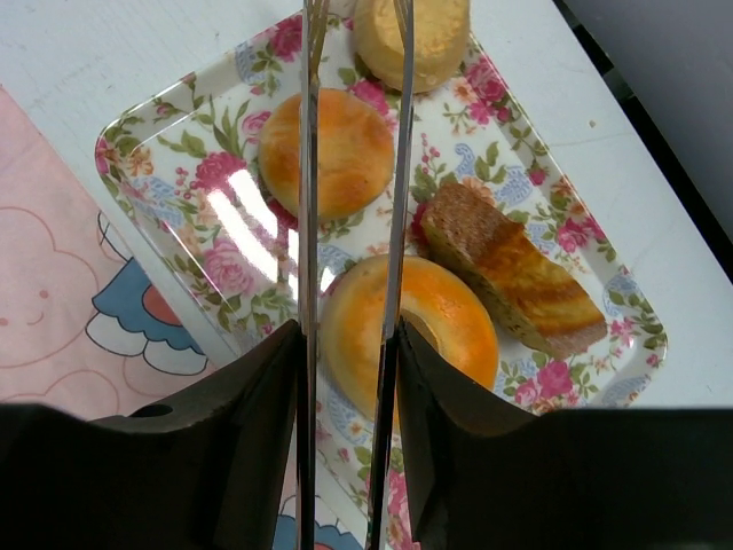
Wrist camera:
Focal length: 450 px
In a horizontally flipped print of this photo, which half, left or right, should you tell a friend to check for the brown pastry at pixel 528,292?
left

Where, left or right, would the brown pastry be in a top-bottom flipped copy of the picture?
right

If the tray at pixel 174,148 swapped spots with whatever lies at the centre of the frame, would the centre item head left or right?
left

